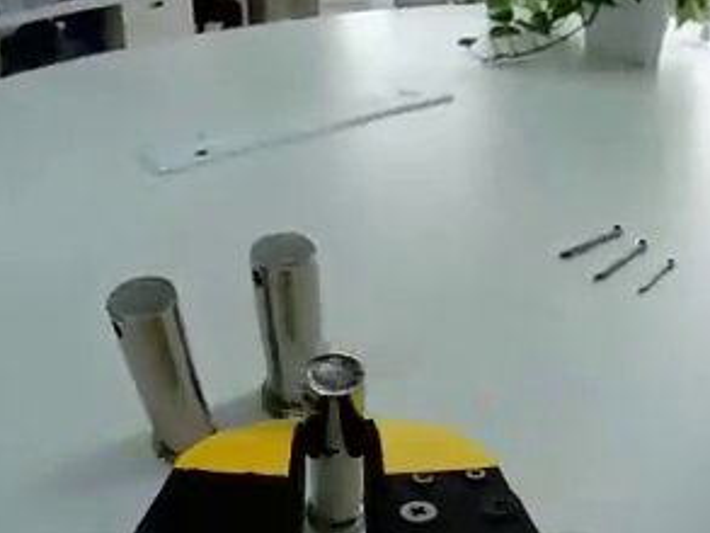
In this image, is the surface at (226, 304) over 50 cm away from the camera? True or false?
False
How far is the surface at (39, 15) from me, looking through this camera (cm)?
235.9 cm
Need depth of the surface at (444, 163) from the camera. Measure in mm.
351 mm
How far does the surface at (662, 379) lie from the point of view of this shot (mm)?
180 mm
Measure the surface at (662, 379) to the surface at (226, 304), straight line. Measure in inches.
7.5 in
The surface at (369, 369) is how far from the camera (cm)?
19.4 cm
